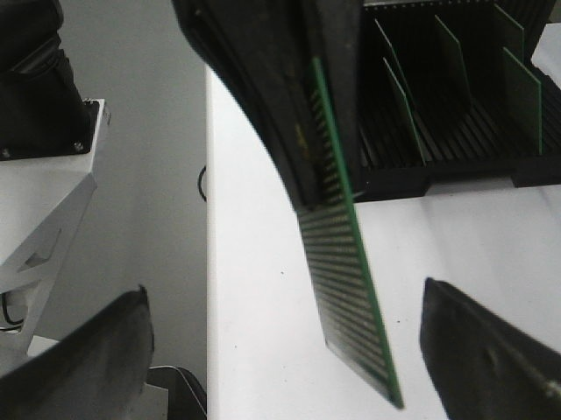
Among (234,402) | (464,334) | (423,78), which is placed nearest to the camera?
(464,334)

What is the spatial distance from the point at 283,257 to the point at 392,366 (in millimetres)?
263

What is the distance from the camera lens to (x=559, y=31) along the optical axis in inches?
22.25

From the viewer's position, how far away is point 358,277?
0.110 m

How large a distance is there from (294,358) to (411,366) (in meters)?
0.083

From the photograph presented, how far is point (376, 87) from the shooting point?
0.465 metres

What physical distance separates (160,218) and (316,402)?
109.4 cm

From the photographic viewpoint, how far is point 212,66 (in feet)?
0.368

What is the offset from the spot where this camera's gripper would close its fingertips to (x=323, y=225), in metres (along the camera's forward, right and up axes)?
(0.006, 0.010, 0.025)

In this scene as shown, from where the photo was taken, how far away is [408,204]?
1.304ft

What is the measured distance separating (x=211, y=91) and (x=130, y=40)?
1.606 metres

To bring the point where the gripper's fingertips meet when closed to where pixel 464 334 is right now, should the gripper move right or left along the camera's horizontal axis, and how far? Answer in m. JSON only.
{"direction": "right", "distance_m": 0.036}

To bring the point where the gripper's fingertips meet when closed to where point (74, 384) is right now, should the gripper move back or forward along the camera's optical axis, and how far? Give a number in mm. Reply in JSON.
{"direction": "back", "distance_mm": 39}

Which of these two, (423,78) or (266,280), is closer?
(266,280)

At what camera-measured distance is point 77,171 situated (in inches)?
16.55

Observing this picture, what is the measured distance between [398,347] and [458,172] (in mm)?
169

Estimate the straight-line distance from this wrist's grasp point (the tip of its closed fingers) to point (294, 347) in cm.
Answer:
21.4

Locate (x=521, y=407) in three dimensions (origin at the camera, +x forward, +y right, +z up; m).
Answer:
(0.071, 0.040, -0.034)

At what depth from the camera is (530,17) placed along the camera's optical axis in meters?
0.457

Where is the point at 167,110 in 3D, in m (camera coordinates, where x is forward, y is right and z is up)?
(1.615, -0.410, 0.334)

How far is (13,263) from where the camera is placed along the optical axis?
0.424 metres

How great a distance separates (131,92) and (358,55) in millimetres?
1723

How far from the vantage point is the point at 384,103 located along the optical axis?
0.445m

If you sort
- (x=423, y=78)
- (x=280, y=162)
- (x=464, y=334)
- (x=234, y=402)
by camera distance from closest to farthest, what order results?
(x=464, y=334) → (x=280, y=162) → (x=234, y=402) → (x=423, y=78)

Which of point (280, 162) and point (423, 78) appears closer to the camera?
point (280, 162)

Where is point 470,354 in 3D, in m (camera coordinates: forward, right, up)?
(0.090, 0.040, -0.032)

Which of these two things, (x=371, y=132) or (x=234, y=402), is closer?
(x=234, y=402)
